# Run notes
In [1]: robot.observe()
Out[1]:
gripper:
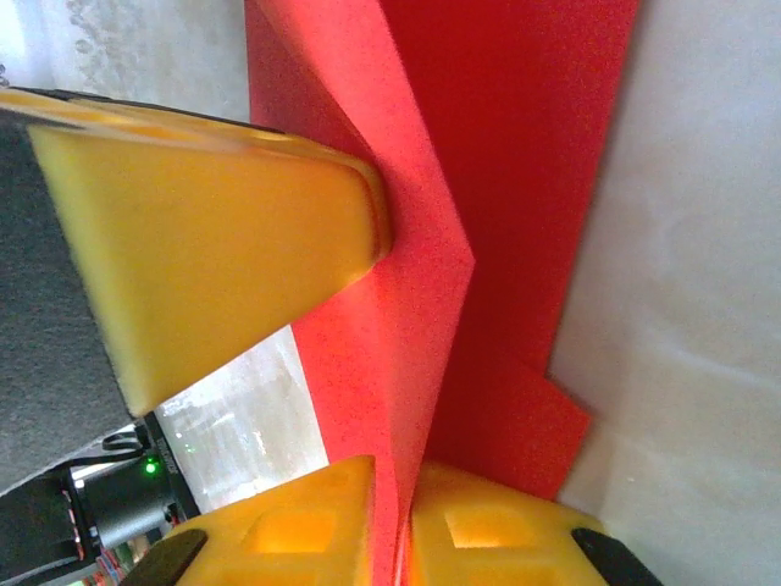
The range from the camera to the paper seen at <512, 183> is 62 millimetres.
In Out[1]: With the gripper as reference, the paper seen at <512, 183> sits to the right.
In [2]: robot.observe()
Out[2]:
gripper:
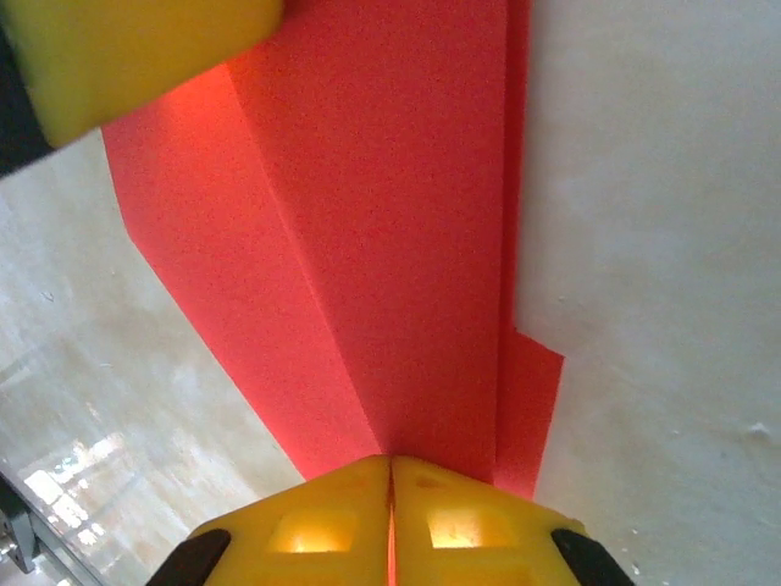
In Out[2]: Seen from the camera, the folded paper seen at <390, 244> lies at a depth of 75 millimetres.
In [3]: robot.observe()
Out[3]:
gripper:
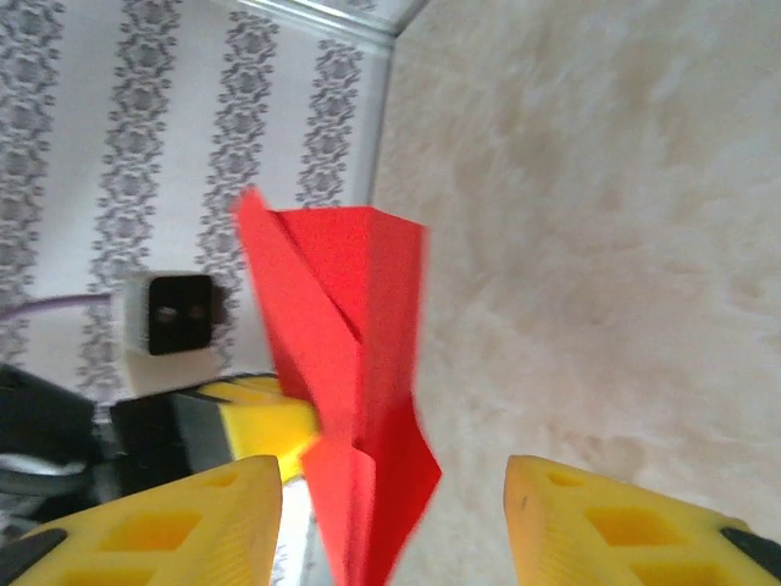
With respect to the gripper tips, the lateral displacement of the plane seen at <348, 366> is 17 millimetres to the left.
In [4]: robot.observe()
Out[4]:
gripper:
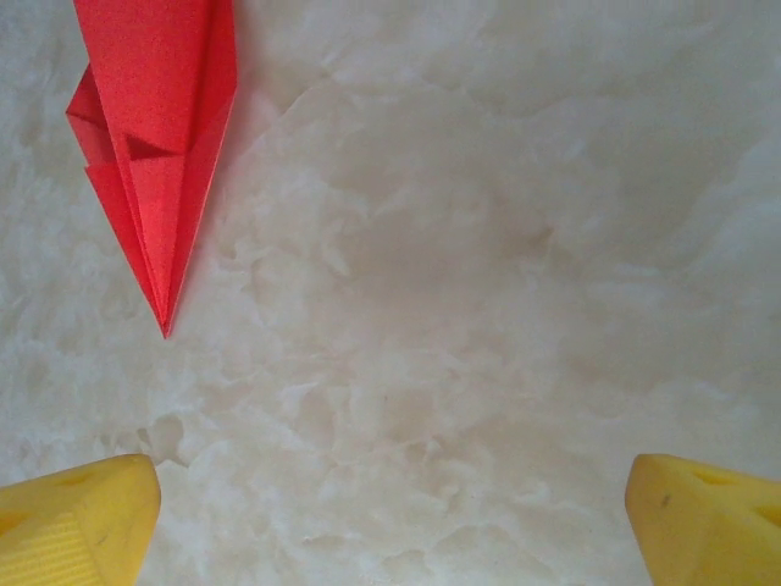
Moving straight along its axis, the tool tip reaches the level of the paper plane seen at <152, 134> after 191 millimetres.
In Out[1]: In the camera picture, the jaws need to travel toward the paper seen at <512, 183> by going up.
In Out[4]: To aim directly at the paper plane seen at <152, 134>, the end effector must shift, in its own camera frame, up.
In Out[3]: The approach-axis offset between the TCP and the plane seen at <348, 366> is 95 millimetres.
